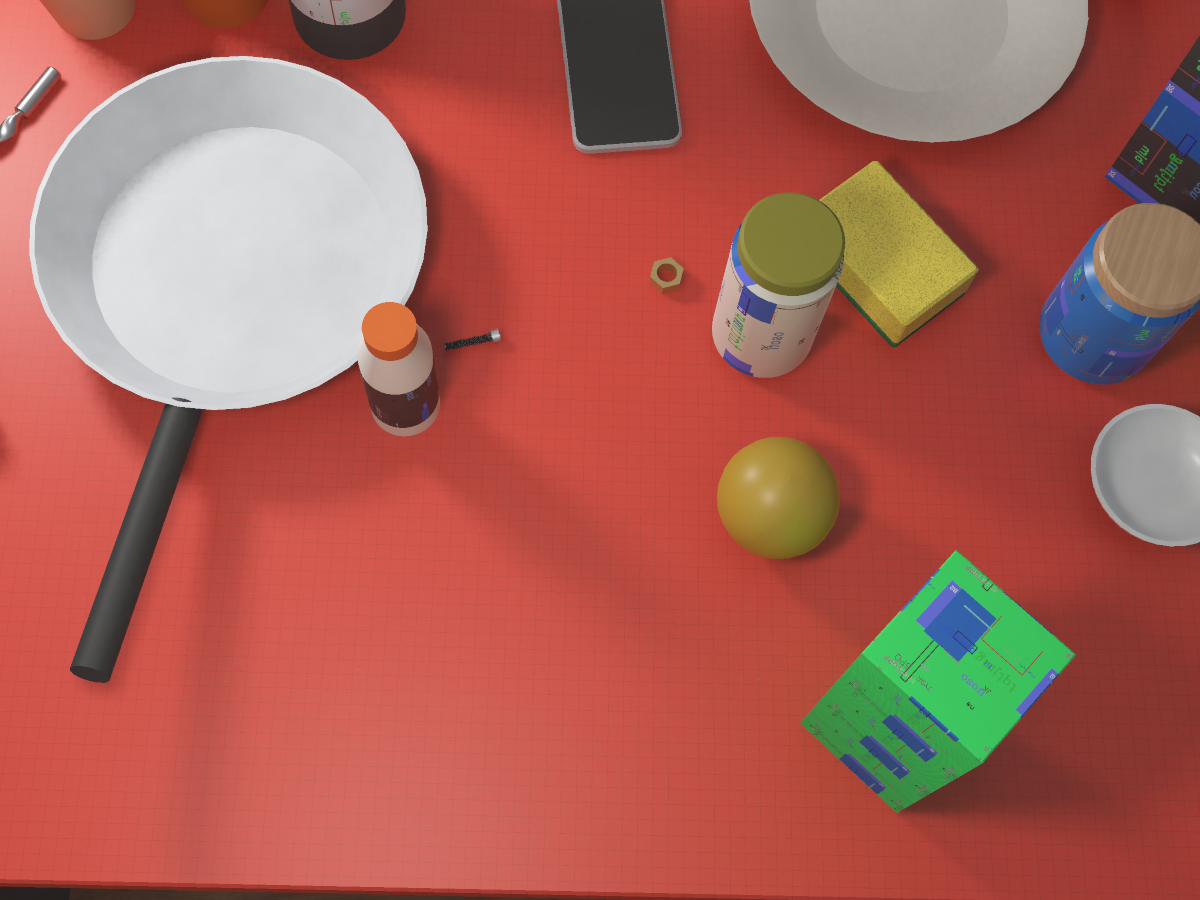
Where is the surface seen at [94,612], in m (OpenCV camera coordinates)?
(-0.275, 0.088, 0.879)

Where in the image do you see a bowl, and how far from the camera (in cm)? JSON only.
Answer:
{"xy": [1151, 473], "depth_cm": 99.7}

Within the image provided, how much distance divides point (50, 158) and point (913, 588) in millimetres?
612

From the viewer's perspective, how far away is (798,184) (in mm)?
1060

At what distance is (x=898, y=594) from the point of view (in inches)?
38.17

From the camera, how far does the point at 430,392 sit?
37.48 inches

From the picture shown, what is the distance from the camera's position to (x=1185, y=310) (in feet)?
3.035

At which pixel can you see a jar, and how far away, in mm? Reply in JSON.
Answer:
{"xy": [778, 284], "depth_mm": 889}

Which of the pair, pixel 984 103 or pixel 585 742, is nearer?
pixel 585 742

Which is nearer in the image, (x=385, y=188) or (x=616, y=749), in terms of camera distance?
(x=616, y=749)

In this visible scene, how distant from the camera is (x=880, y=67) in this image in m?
1.087

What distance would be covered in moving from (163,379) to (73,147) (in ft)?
0.515

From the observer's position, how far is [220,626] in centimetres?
94.8

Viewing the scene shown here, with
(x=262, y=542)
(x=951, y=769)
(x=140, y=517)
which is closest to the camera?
(x=951, y=769)

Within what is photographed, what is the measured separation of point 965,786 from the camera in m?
0.933

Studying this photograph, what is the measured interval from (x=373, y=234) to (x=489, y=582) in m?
0.240

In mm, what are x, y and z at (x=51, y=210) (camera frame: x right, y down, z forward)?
(-337, -147, 993)

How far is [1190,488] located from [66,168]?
72.1 cm

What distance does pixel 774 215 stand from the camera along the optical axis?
0.901 metres
